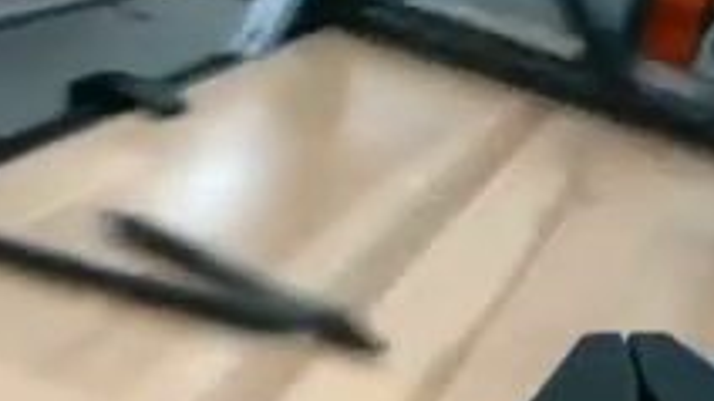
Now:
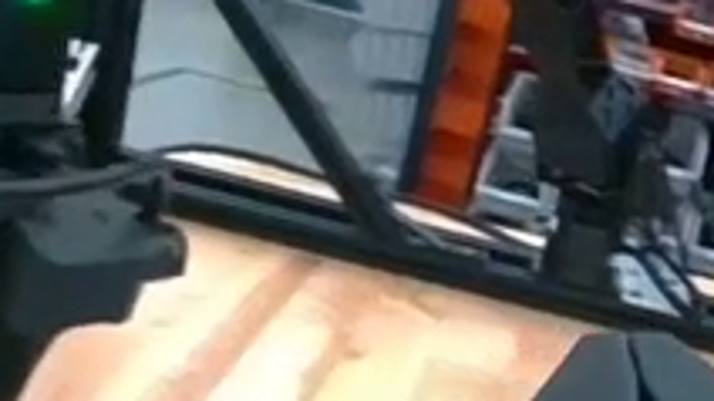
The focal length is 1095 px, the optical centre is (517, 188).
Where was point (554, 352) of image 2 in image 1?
out of view
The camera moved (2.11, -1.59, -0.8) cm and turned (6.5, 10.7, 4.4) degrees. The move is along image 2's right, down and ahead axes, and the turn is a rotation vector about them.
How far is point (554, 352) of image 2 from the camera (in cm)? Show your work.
In image 1: out of view, so can't triangulate
Depth by eye: about 70.8 cm
